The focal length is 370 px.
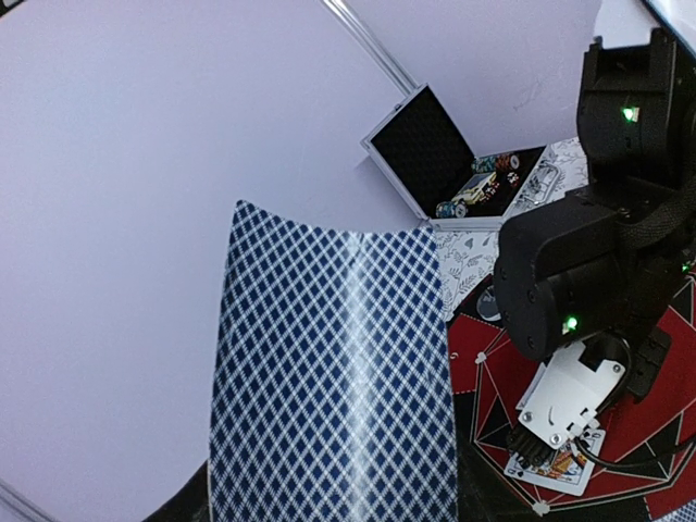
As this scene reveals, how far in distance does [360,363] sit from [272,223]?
43 millimetres

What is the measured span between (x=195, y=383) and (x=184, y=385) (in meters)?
0.02

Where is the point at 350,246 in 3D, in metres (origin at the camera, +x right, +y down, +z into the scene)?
(0.002, -0.003, 0.103)

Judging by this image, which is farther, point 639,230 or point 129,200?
point 129,200

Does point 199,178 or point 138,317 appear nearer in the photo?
point 138,317

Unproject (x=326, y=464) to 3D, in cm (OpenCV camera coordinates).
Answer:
(-0.4, 4.3, 6.8)

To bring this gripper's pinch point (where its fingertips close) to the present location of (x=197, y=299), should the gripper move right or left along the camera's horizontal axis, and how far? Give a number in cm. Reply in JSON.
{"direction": "left", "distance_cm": 24.8}

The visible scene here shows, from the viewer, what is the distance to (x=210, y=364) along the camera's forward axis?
23.16 inches

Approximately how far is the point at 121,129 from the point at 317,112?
1.267ft

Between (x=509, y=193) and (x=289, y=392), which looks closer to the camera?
(x=289, y=392)

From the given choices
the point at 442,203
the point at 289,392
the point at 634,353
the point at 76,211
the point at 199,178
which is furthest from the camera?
the point at 442,203

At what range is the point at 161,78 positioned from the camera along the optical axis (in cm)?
56.8

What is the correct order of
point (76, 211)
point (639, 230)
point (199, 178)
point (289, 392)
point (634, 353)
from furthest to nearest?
point (199, 178), point (76, 211), point (634, 353), point (639, 230), point (289, 392)

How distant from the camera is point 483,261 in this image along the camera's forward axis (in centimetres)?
56.3

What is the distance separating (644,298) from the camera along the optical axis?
147 millimetres

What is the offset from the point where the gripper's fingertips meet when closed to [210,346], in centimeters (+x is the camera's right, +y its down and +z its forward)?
(-22.9, 10.2, 49.8)

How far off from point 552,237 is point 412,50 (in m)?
0.78

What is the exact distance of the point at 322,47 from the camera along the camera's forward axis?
0.74 meters

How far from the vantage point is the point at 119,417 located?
49.8 centimetres

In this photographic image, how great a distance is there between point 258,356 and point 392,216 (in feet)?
2.42

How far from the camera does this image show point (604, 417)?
252 mm

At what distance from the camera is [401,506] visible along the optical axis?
6.4cm

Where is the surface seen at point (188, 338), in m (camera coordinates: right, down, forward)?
(-0.261, 0.138, 0.574)

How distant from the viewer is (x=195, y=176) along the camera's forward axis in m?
0.60

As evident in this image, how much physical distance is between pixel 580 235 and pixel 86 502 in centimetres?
76.9

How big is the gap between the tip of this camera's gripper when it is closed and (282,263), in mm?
52

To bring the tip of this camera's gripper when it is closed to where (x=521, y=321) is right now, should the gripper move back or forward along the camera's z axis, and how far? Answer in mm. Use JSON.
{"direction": "forward", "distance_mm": 72}
